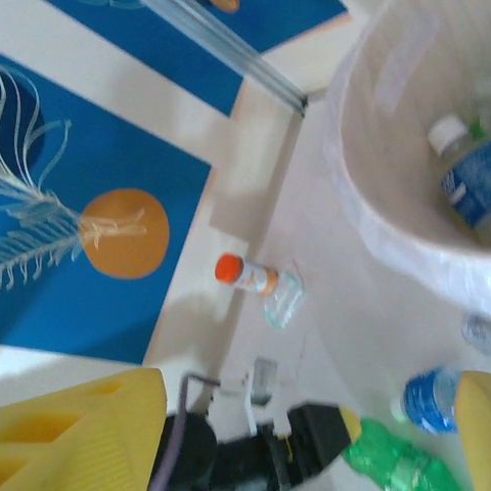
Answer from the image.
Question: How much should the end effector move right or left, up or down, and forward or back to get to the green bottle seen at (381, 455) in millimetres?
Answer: 80 mm to the right; 329 mm down; 219 mm forward

